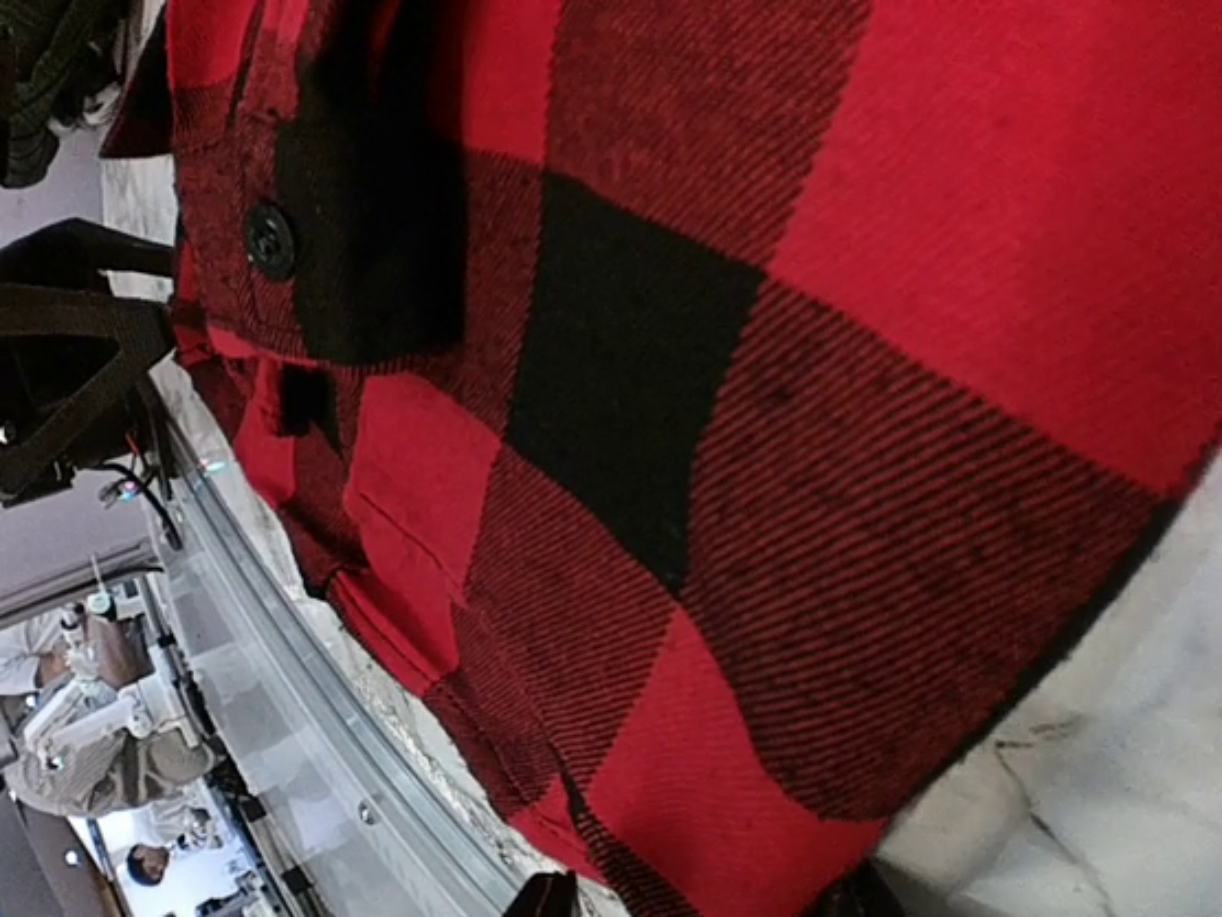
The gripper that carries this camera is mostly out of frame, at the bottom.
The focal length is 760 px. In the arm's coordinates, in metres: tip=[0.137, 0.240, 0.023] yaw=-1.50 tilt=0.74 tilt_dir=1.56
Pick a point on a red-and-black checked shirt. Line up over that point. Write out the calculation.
Red-and-black checked shirt: at (715, 379)
Spot straight below the gripper: (695, 905)
Gap right in the image: about -0.001 m
Gap up in the image: about 0.069 m
Image right, in the arm's axes = (cos(yaw), sin(yaw)) = (cos(-1.50), sin(-1.50)) = (0.071, -0.997)
Image up, in the arm's axes = (-sin(yaw), cos(yaw)) = (0.997, 0.071)
Move = gap right * image right + gap up * image up = -0.001 * (0.071, -0.997) + 0.069 * (0.997, 0.071) = (0.069, 0.006) m
New position = tip + move = (0.137, 0.240) + (0.069, 0.006) = (0.206, 0.246) m
Distance to move = sqrt(0.069^2 + 0.006^2) = 0.069 m
Already lined up (within 0.02 m)? 0.069 >= 0.02, so no
